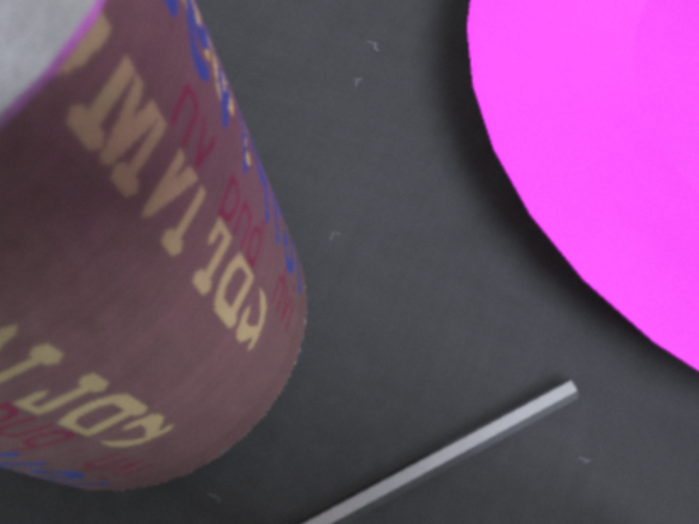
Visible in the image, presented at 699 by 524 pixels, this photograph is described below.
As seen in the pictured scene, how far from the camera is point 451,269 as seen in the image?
16.3cm

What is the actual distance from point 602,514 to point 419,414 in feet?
0.137

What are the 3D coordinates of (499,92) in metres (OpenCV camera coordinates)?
(0.035, -0.039, 0.159)

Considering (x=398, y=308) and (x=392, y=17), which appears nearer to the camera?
(x=398, y=308)

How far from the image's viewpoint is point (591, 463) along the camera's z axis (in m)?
0.142

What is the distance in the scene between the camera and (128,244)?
8.0 centimetres

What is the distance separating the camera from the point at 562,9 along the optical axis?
0.177 metres

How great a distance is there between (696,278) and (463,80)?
0.080 meters

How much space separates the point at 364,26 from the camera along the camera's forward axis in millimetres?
197

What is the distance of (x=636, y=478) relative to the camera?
0.458 ft

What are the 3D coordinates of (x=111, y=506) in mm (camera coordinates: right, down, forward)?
(-48, 50, 150)

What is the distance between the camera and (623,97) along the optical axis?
0.171 metres

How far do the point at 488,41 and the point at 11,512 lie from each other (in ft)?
0.479

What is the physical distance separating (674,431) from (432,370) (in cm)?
5.2

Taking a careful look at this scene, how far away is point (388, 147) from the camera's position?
17.9 centimetres
